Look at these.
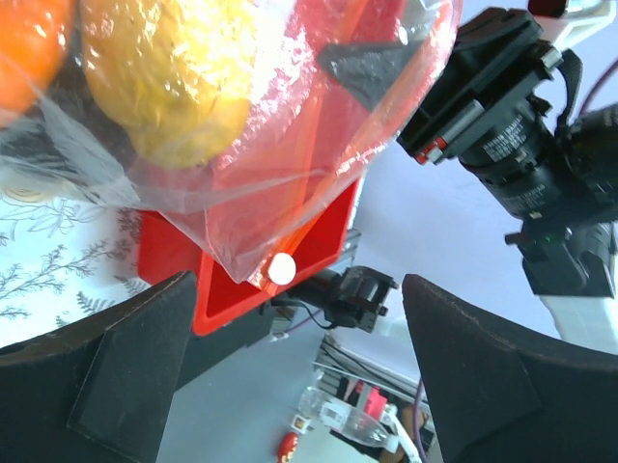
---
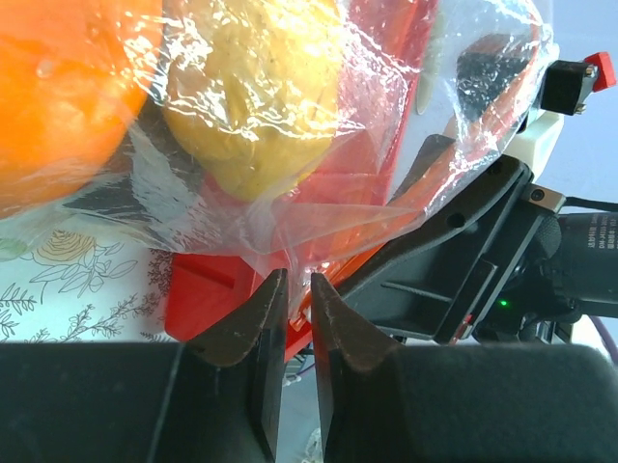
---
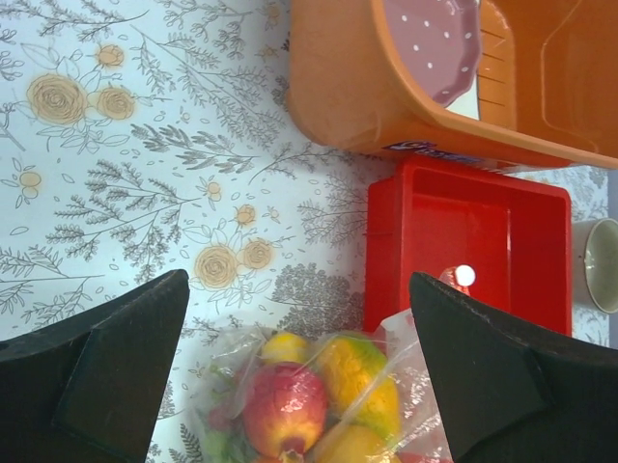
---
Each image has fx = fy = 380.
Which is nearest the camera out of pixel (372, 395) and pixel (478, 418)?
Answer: pixel (478, 418)
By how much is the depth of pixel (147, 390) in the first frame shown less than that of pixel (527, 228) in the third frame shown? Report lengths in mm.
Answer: 416 mm
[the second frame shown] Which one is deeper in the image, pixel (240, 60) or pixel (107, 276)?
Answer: pixel (107, 276)
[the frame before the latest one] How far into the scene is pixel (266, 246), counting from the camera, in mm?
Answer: 148 mm
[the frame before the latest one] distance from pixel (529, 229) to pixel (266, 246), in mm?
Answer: 133 mm
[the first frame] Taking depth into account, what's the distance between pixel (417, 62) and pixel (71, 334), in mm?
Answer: 124 mm
